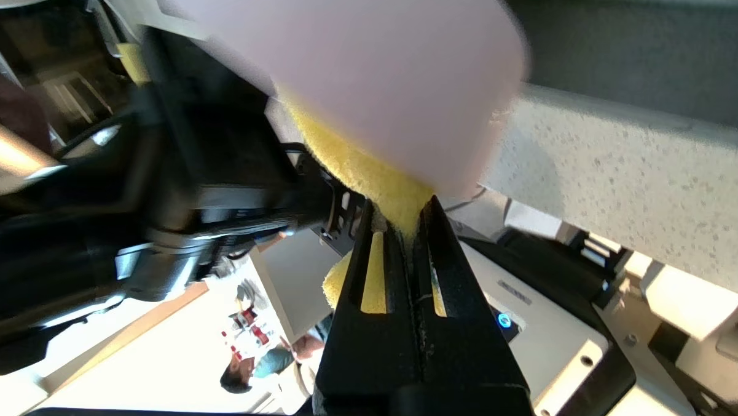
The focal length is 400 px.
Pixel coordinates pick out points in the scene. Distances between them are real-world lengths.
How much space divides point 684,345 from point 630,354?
0.929 m

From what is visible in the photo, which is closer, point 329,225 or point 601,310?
point 601,310

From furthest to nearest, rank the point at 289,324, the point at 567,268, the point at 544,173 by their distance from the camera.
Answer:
the point at 289,324
the point at 567,268
the point at 544,173

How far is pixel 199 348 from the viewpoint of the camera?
12.206 ft

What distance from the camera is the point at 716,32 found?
12.53 inches

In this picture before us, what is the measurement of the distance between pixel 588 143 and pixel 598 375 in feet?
0.873

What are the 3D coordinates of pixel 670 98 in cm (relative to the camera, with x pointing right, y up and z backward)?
(19.9, 7.2, -26.4)

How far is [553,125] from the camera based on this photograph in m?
0.295

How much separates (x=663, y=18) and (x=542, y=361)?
327 millimetres

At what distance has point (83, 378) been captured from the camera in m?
3.330

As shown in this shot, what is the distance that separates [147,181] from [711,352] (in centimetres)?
132.8

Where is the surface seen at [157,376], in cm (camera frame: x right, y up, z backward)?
(-192.3, -152.9, -354.5)

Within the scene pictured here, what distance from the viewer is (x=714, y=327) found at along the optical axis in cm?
93.6

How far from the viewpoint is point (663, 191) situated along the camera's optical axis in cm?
26.0

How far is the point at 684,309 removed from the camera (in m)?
0.966

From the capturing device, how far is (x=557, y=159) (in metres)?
0.308

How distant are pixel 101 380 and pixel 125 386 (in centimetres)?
19.8

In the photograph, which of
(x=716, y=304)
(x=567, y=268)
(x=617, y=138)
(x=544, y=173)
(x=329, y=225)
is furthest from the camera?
(x=716, y=304)

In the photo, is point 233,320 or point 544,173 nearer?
point 544,173

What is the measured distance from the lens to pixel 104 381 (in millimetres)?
3382

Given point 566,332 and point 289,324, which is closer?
point 566,332

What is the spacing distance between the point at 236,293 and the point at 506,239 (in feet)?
5.254

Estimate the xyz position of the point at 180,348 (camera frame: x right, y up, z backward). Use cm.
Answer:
(-175.6, -130.4, -366.1)
